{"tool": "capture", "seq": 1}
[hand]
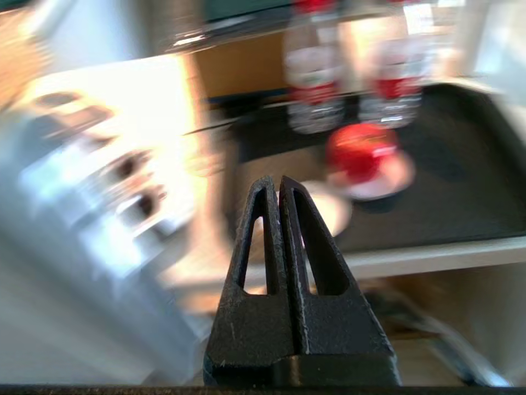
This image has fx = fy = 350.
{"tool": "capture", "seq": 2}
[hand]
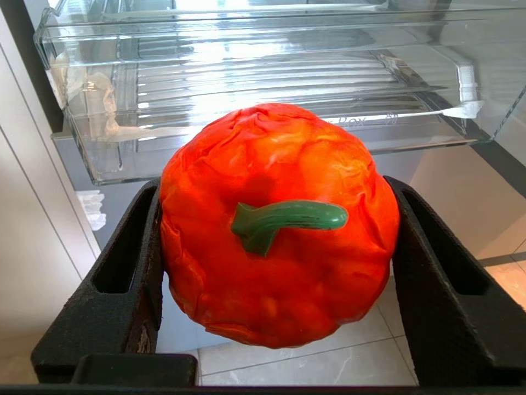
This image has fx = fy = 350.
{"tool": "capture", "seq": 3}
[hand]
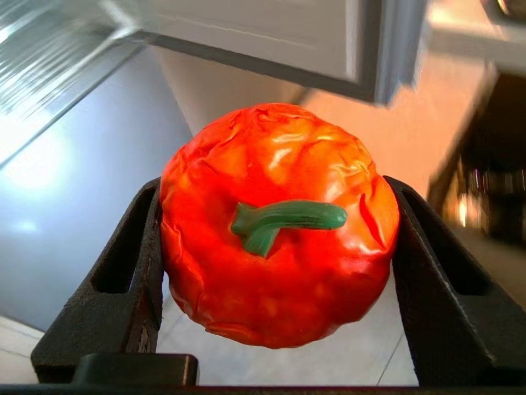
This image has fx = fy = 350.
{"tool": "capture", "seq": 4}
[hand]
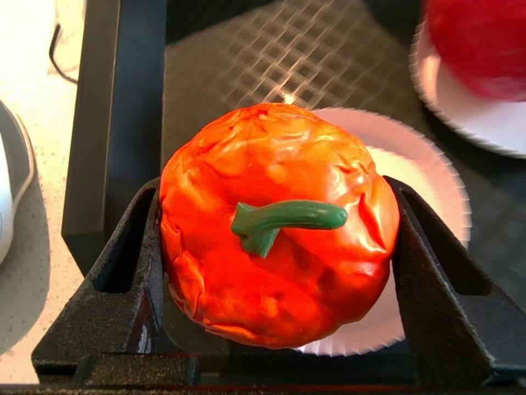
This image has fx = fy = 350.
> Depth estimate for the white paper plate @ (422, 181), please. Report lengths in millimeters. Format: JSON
{"estimate_mm": 166}
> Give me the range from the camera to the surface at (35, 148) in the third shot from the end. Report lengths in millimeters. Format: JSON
{"estimate_mm": 555}
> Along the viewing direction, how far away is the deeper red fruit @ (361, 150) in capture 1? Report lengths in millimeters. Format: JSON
{"estimate_mm": 470}
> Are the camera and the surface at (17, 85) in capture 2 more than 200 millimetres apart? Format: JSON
{"estimate": true}
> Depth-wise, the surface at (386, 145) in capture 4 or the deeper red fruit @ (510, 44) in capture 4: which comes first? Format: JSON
{"estimate": "deeper red fruit @ (510, 44) in capture 4"}
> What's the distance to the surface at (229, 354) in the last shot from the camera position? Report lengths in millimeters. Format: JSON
{"estimate_mm": 171}
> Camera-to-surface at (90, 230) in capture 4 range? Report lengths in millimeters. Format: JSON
{"estimate_mm": 172}
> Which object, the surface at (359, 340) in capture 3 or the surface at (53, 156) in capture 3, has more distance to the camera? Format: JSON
{"estimate": "surface at (359, 340) in capture 3"}
